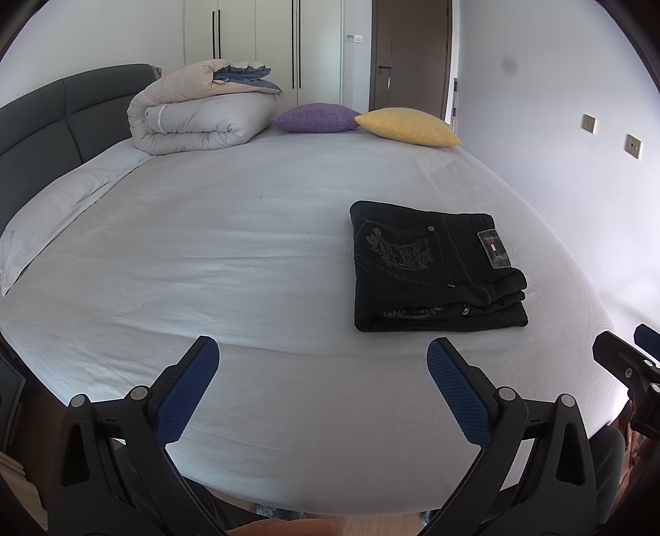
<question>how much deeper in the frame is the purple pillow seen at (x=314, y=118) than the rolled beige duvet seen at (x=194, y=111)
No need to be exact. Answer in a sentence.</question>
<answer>It's 19 cm farther away.</answer>
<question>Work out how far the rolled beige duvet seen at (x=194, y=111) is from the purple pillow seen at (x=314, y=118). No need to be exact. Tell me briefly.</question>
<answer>Estimated: 52 cm.</answer>
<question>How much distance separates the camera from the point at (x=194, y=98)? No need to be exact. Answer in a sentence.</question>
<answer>The depth is 78 cm.</answer>
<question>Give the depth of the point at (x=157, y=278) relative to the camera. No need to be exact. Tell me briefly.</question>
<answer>Somewhere near 32 cm.</answer>
